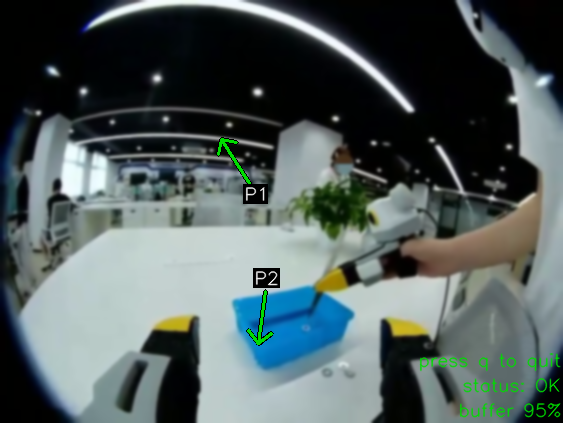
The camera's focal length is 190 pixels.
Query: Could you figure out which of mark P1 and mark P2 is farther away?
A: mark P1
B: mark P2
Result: A
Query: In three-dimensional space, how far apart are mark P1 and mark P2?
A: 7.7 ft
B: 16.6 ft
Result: B
